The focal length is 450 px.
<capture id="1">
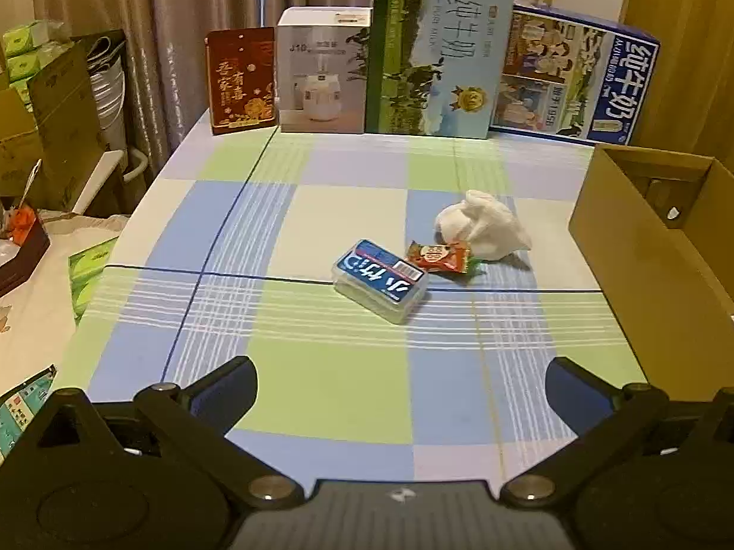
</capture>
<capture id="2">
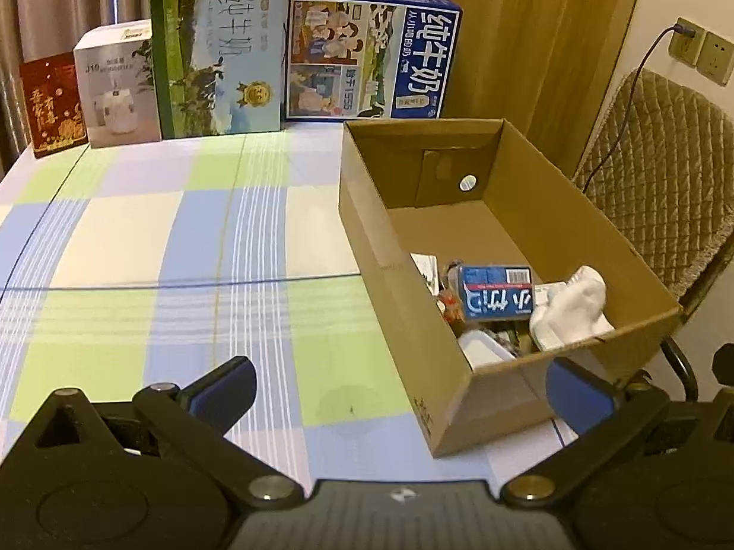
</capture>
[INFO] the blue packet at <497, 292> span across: 5.3 centimetres
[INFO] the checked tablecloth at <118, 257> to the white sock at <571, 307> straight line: 47.5 centimetres
